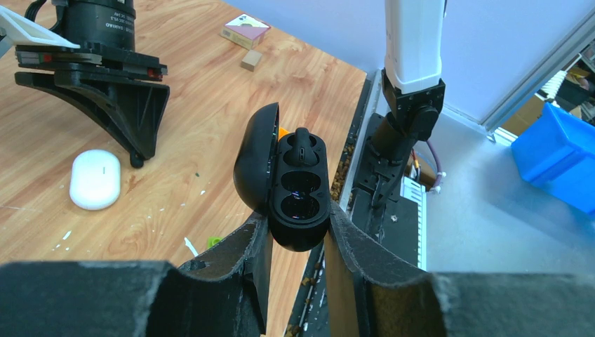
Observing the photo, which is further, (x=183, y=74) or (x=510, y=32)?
(x=510, y=32)

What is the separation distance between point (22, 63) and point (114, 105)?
66mm

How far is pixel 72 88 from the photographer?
9.08 inches

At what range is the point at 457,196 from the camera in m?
0.499

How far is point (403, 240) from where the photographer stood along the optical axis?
1.284ft

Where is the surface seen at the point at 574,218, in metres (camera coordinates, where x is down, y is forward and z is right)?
(0.093, 0.587, 0.531)

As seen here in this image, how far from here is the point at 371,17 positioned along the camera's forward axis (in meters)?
0.654

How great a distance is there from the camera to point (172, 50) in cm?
48.9

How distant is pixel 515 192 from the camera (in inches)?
22.58

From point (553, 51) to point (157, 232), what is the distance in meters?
0.759

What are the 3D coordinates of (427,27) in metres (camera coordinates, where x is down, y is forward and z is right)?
(-0.152, 0.319, 0.132)

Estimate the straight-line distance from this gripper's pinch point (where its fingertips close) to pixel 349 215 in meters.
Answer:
0.258

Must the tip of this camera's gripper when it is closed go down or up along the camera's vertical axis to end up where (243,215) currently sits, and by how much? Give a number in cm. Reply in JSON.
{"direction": "down", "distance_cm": 3.1}

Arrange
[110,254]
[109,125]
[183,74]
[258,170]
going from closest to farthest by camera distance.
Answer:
[258,170], [110,254], [109,125], [183,74]

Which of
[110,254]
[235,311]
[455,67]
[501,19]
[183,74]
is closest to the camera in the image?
[235,311]

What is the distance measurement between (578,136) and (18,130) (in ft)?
2.990

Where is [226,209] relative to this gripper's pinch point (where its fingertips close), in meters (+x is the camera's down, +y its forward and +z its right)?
(0.025, 0.186, -0.083)

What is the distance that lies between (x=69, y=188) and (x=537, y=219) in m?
0.690

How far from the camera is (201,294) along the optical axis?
42mm

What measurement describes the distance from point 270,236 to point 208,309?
0.228 ft

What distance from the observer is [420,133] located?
0.420 m

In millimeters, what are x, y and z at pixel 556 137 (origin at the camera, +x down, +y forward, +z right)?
(-65, 567, 480)

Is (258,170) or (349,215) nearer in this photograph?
(258,170)

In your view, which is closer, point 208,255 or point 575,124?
point 208,255

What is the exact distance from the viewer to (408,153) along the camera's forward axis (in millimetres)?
464

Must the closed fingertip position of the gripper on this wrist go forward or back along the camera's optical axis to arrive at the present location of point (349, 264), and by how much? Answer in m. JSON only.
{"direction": "back", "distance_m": 0.072}

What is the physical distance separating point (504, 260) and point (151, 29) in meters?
0.665
